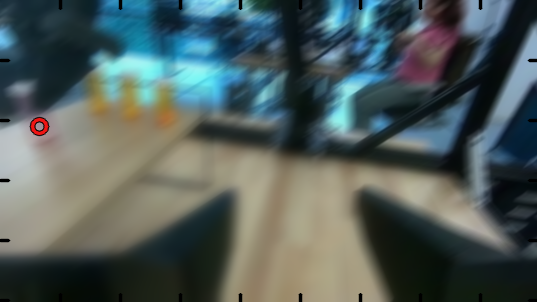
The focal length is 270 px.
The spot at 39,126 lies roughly 0.321 metres from the fingertips.
